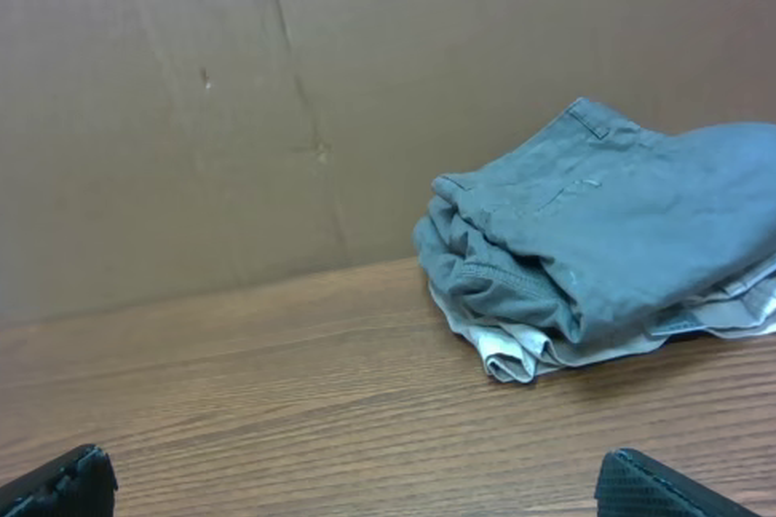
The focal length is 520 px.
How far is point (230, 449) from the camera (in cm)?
39.4
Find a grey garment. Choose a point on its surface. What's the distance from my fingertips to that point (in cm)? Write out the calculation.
Where the fingertips would meet: pixel (353, 475), depth ≈ 9.5 cm
Grey garment: pixel (633, 208), depth ≈ 39.7 cm
Ahead = object depth - fingertip depth = 39.7 - 9.5 = 30.2 cm
Right of the fingertips ≈ 21.5 cm
Down from the fingertips ≈ -9.4 cm
Straight-line distance = √(ahead² + right² + down²) = √(30.2² + 21.5² + (-9.4)²) = 38.2 cm
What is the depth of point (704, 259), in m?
0.344
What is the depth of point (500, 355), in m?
0.378
